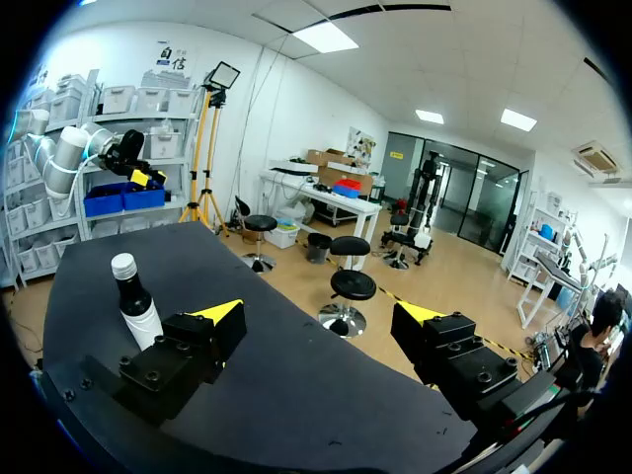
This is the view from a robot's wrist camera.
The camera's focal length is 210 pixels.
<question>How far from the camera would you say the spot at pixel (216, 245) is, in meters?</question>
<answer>0.676</answer>
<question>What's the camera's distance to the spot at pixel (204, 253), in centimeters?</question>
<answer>61.2</answer>
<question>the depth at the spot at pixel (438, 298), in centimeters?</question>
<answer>200.5</answer>
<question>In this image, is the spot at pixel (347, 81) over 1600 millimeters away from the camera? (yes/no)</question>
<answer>Yes</answer>
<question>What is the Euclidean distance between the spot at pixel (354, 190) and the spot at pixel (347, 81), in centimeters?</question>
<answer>239.7</answer>
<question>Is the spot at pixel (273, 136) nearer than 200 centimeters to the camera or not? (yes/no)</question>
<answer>No</answer>
